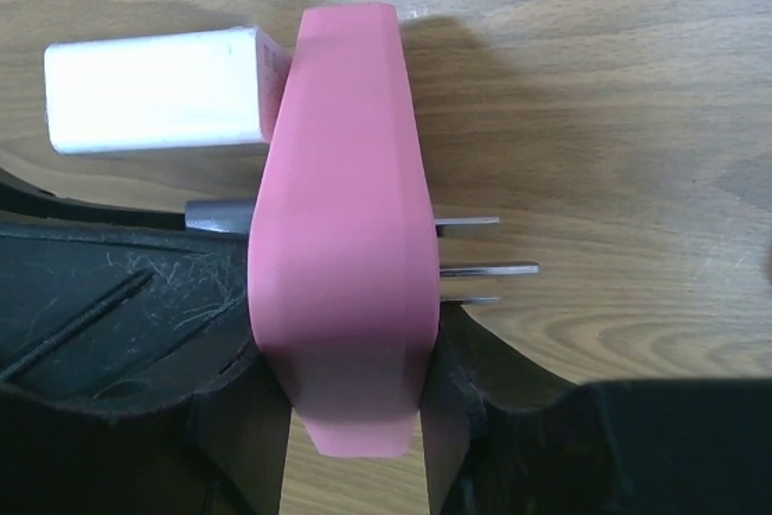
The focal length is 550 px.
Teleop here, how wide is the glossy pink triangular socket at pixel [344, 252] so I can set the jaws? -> About 3.2 centimetres, judging by the image.
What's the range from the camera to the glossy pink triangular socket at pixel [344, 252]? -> Approximately 9.4 centimetres.
